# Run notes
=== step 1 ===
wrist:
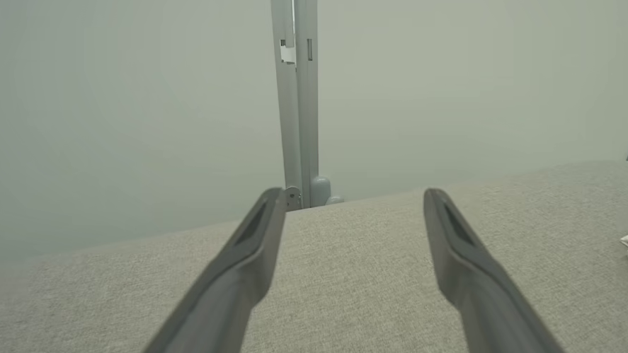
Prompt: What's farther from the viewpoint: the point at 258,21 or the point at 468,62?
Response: the point at 468,62

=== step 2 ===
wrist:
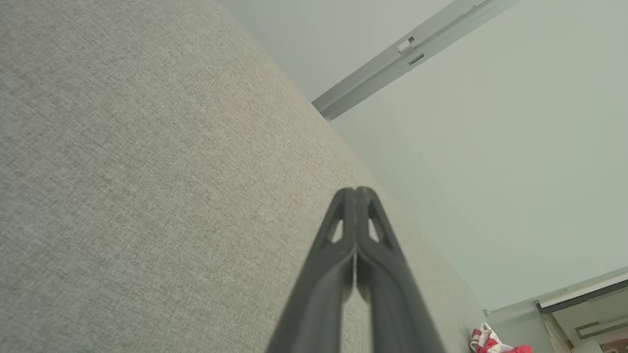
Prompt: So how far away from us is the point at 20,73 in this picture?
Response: about 7.1 inches

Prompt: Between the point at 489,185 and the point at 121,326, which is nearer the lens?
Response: the point at 121,326

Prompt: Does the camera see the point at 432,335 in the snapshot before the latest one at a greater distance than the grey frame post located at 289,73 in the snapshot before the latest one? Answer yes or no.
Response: no

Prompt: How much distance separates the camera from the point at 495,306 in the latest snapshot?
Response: about 47.1 inches

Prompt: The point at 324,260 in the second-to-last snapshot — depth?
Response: about 11.2 inches

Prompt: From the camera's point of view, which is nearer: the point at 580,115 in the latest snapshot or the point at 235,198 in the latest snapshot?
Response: the point at 235,198 in the latest snapshot

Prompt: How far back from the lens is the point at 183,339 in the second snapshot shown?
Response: about 7.2 inches

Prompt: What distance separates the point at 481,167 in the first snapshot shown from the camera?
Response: about 31.2 inches

